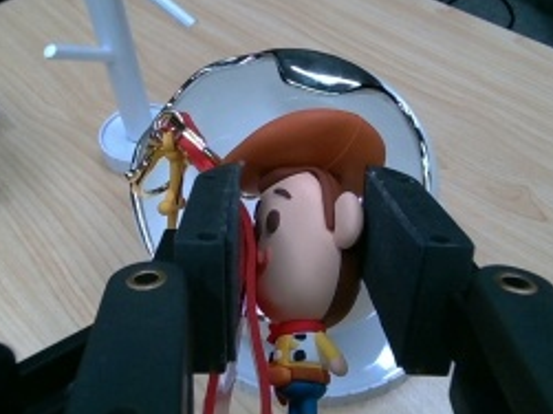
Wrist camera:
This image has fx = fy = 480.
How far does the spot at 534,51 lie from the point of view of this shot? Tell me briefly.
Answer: 400mm, roughly.
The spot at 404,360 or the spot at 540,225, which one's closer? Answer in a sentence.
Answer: The spot at 404,360 sits closer.
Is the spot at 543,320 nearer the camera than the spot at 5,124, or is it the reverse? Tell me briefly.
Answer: The spot at 543,320, it seems.
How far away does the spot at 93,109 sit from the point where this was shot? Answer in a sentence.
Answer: The depth is 364mm.
